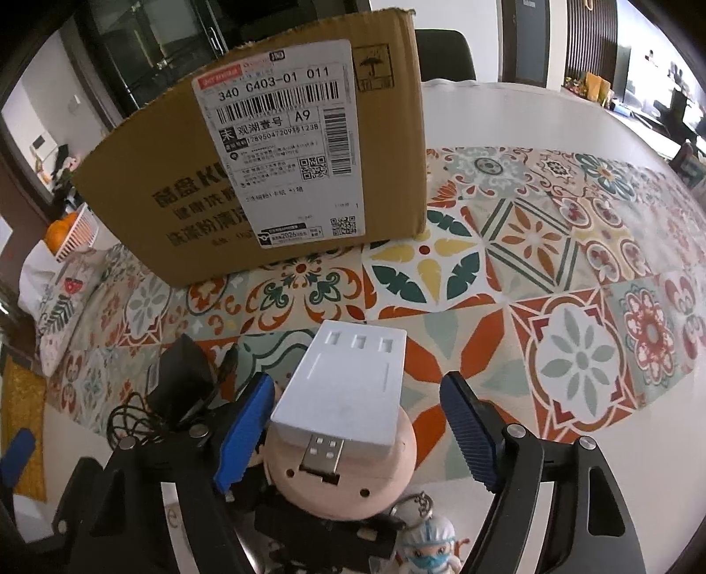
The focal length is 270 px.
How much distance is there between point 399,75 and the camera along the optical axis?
89mm

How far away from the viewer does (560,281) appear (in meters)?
0.157

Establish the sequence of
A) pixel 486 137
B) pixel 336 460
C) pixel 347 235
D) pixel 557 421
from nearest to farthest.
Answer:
pixel 336 460 → pixel 557 421 → pixel 347 235 → pixel 486 137

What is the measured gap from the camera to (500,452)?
2.49 inches

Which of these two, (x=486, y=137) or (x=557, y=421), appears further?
(x=486, y=137)

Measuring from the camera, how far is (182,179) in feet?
0.400

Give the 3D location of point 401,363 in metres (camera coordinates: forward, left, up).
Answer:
(0.123, -0.021, -0.027)

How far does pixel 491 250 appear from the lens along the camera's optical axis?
179mm

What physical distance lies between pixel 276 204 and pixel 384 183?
0.065m

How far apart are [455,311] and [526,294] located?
2.12 inches

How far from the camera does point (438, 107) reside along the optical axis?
312mm

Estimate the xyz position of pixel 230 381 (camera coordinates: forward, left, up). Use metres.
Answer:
(0.168, 0.087, -0.053)

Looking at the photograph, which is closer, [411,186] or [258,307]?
[411,186]

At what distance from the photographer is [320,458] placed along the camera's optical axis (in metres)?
0.095

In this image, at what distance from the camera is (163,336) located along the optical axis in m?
0.200

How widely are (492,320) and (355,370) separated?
9.4cm

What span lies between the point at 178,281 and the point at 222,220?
95 mm

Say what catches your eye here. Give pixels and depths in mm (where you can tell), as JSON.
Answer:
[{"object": "white USB hub", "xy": [342, 389], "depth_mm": 109}, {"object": "round peach-coloured gadget", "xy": [348, 477], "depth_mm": 99}, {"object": "little masked figurine", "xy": [430, 550]}]
